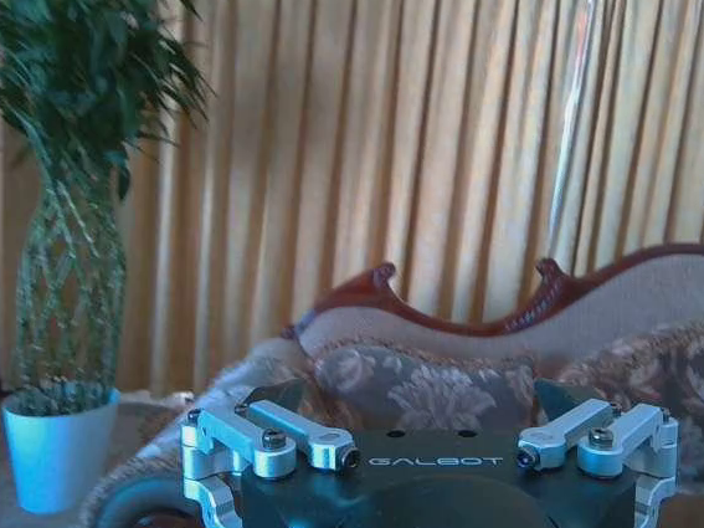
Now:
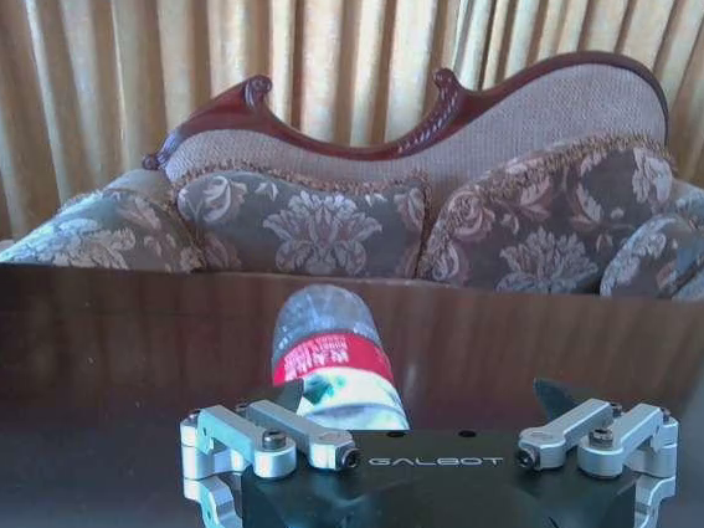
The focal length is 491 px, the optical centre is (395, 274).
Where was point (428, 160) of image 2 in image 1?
[535, 339]
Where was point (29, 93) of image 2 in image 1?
[190, 271]
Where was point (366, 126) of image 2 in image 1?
[468, 301]
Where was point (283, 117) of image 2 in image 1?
[399, 296]
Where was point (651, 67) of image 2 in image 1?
out of view
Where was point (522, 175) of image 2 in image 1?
[629, 357]
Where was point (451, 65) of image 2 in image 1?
[546, 253]
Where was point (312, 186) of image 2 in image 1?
[431, 361]
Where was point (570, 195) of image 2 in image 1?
[681, 378]
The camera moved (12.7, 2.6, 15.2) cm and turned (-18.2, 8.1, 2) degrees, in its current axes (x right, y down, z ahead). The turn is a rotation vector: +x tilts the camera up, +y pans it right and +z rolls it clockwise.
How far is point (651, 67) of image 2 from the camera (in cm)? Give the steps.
Match in image 1: out of view, so can't triangulate
Depth ≈ 209.3 cm
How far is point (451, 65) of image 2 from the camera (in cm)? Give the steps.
Match in image 1: (546, 253)
Lens distortion: small
Corrected for the turn = (546, 253) rotated by (18.2, -8.1, -2) degrees = (476, 88)
Shift in x = 476 - 451 = 25 px
Pixels from centre = 476 - 395 = 81 px
Depth = (focal length · move right - pixels from centre · move ahead) / shift = (491 · 12.7 - 81 · 15.2) / 25 = (6235.7 - 1231.2) / 25 = 5004.5 / 25 = 200.2 cm
